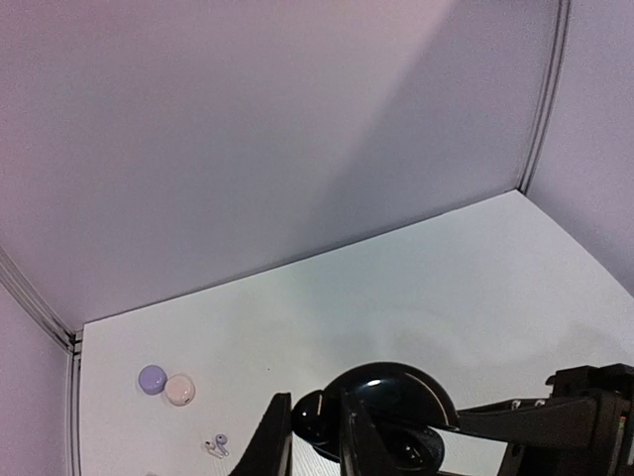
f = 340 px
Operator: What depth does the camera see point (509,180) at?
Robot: 81.1 cm.
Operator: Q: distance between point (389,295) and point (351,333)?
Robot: 10.7 cm.
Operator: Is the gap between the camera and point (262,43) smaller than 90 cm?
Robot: Yes.
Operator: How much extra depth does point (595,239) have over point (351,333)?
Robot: 9.9 cm.
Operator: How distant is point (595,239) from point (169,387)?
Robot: 97.4 cm.
